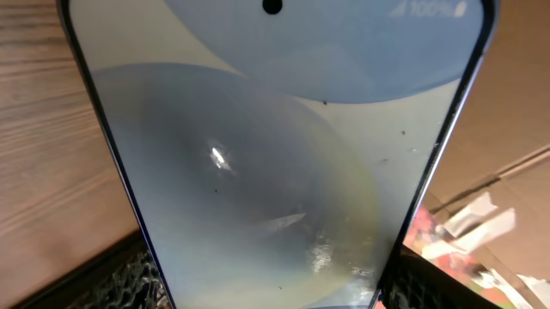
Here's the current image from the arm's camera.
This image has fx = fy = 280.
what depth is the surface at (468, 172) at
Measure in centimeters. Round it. 77 cm.
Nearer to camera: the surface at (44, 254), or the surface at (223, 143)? The surface at (223, 143).
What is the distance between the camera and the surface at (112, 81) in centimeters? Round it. 6 cm.
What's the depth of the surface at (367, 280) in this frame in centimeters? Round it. 8 cm.
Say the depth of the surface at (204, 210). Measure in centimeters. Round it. 7 cm.
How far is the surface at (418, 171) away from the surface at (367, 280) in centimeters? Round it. 4 cm.
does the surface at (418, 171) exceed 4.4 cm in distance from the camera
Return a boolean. True
